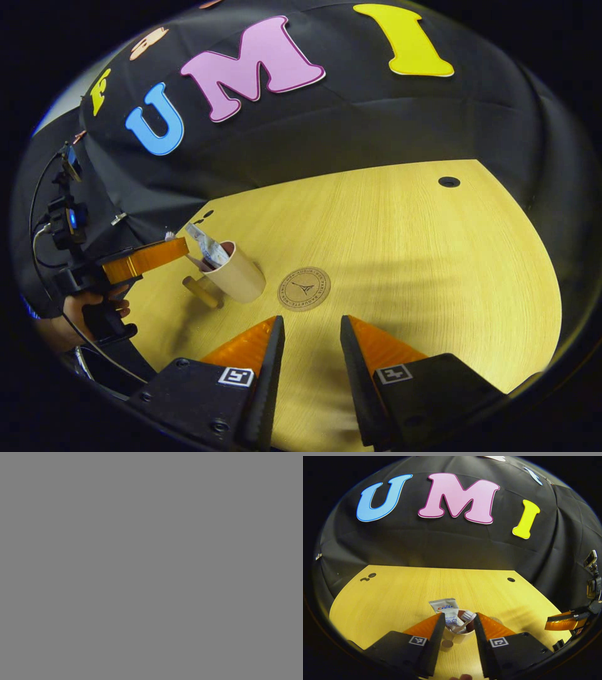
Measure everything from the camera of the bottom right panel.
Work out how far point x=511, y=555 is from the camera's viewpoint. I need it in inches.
21 inches

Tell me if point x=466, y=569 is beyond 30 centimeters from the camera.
yes

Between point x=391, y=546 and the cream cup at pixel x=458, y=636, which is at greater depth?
point x=391, y=546

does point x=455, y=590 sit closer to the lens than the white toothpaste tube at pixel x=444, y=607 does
no

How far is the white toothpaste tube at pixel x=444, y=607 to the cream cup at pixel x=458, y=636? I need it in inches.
3 inches

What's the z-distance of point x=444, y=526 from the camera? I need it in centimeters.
44 centimeters

